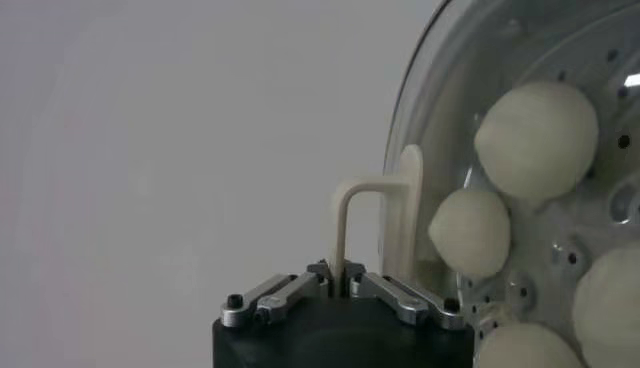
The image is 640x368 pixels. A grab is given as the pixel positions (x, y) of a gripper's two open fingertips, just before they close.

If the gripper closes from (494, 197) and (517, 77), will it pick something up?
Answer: No

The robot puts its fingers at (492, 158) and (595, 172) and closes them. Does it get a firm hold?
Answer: Yes

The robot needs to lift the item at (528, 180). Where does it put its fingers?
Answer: [[516, 205], [552, 74]]

